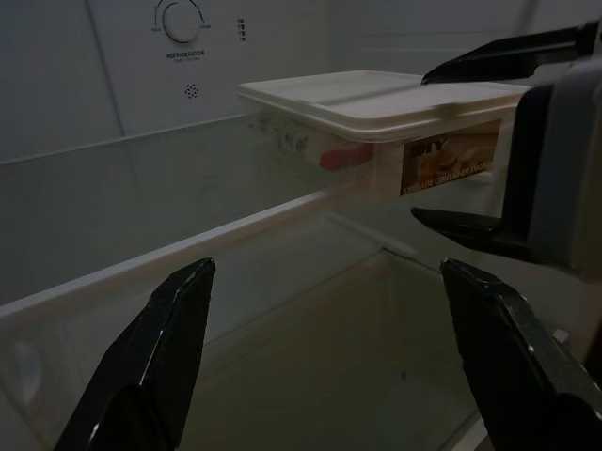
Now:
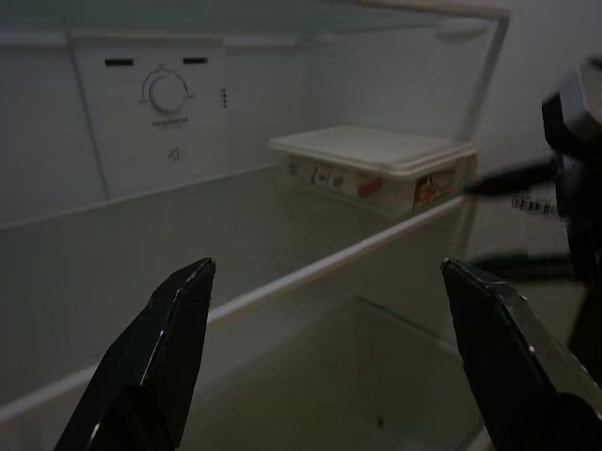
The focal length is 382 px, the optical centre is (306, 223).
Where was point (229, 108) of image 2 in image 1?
[247, 42]
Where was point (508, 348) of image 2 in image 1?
on the gripper
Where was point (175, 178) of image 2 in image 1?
[192, 117]
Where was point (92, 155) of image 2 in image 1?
[105, 87]
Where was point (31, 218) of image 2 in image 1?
[45, 153]
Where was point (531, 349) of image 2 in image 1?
on the gripper
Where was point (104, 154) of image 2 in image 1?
[118, 87]
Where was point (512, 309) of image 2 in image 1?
on the gripper
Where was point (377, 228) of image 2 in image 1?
hidden
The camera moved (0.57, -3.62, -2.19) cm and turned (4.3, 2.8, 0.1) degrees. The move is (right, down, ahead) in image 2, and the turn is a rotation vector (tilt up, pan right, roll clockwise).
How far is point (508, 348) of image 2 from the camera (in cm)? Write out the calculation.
Same point in image 1: it moves with the camera, so can't triangulate
Depth by eye ≈ 7.6 cm
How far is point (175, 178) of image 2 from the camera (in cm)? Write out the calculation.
Same point in image 1: (192, 117)
Lens distortion: small
With the camera's turn undone = (192, 117) rotated by (-4.3, -2.8, -0.1) degrees = (173, 146)
Parallax in y = 146 − 178 = -32 px
Pixels from centre = 146 − 223 = -77 px
Depth = (focal length × move down − pixels from centre × move ahead) / parallax = (382 × (-3.62) − (-77) × (-2.19)) / (-32) = (-1382.84 − 168.63) / (-32) = -1551.47 / (-32) = 48.5 cm
